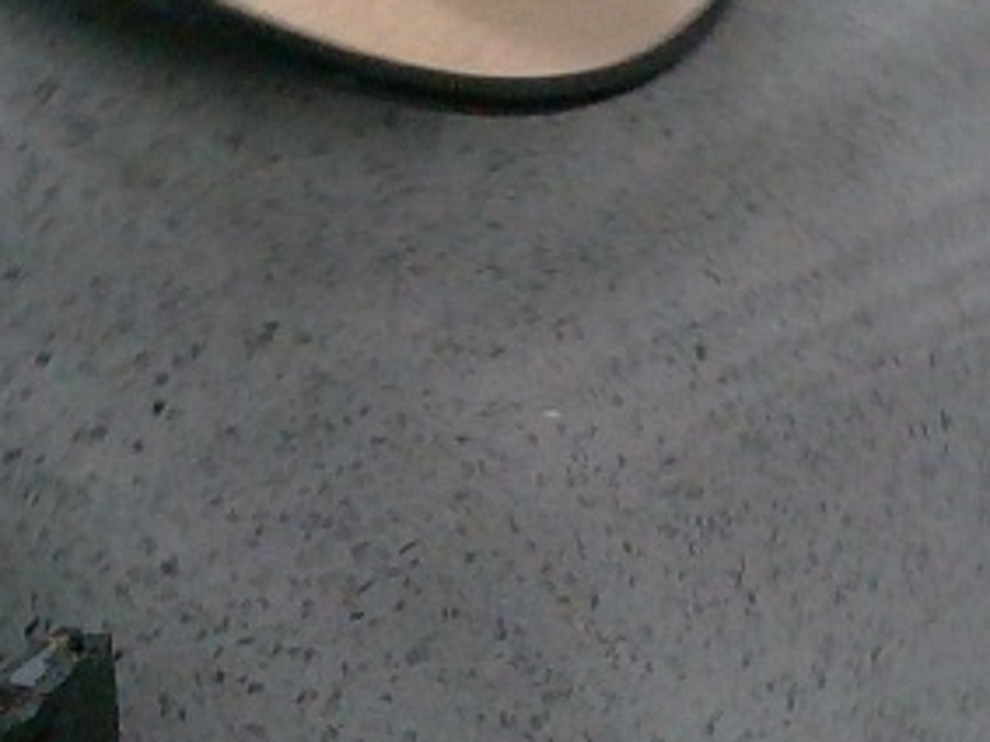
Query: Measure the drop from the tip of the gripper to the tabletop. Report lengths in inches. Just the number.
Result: 3.8
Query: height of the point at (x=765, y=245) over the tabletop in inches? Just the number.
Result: 0.0
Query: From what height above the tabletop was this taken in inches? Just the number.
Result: 6.5
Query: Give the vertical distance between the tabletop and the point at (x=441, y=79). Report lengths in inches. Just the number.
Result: 1.9
